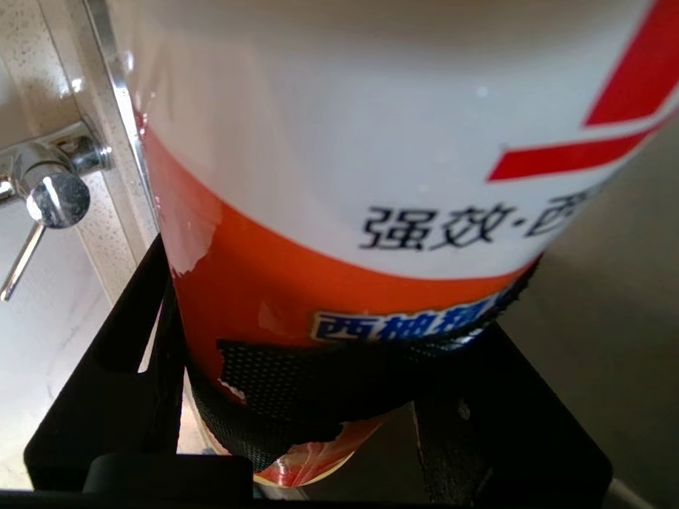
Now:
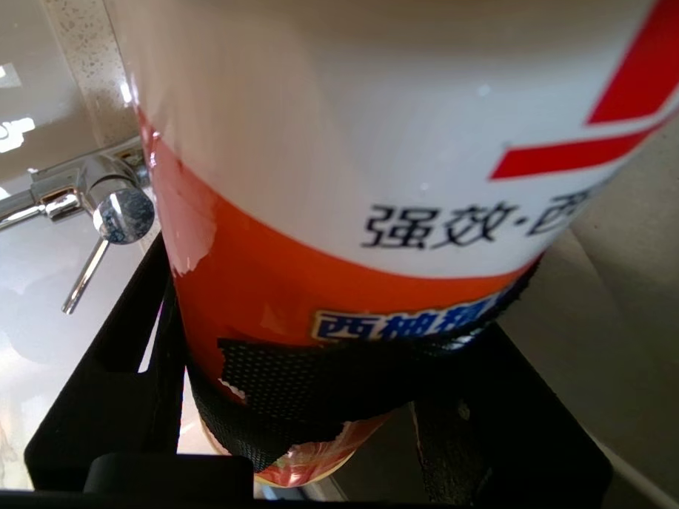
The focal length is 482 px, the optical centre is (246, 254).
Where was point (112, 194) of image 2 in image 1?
[45, 179]
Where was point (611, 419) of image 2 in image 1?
hidden
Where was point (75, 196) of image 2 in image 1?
[9, 183]
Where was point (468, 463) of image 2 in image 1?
on the gripper
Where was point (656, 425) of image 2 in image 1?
[554, 378]
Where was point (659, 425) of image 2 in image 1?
[557, 378]
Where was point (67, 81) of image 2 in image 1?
out of view
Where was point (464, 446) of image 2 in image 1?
on the gripper
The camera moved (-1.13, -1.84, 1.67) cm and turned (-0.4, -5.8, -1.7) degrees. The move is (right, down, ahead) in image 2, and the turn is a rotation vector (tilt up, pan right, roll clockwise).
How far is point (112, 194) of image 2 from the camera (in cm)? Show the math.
Same point in image 1: (45, 179)
Lens distortion: small
With the camera's turn undone = (45, 179) rotated by (0.4, 5.8, 1.7) degrees = (102, 173)
Disparity in y = 173 - 194 = -21 px
Pixels from centre = 173 - 254 = -81 px
Depth = (focal length * move down - pixels from centre * move ahead) / disparity = (482 * (-1.84) - (-81) * 1.67) / (-21) = (-886.88 - (-135.27)) / (-21) = -751.61 / (-21) = 35.8 cm
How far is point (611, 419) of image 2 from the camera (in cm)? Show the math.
Same point in image 1: hidden, so can't triangulate
Depth by eye ≈ 38.6 cm
